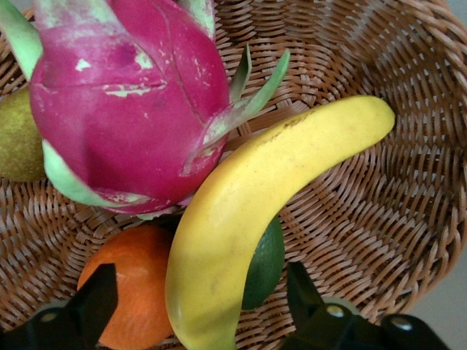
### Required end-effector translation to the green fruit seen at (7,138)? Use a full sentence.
The three-part move needed to put the fingertips on the green fruit seen at (7,138) is 10.9 centimetres to the left, 6.8 centimetres up and 1.9 centimetres forward.

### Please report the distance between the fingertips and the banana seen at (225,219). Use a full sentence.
The distance separating the banana seen at (225,219) from the fingertips is 4.3 centimetres.

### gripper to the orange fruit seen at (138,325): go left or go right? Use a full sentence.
To line up with the orange fruit seen at (138,325), the gripper must shift left.

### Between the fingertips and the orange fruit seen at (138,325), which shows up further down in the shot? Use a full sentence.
The orange fruit seen at (138,325) is further down in the shot.

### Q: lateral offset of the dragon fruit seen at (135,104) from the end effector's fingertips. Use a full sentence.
Seen from the wrist camera, the dragon fruit seen at (135,104) is offset from the fingertips by 2.3 centimetres to the left.

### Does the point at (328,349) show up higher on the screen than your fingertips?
No.

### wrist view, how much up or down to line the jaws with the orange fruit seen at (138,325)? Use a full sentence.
On the wrist cam picture, the orange fruit seen at (138,325) is away from where the fingers aim, vertically, by 3.3 centimetres down.

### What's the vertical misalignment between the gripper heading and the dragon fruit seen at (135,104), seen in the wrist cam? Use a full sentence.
In the eye-in-hand camera, the up/down gap between the gripper's aim and the dragon fruit seen at (135,104) is 8.4 centimetres up.

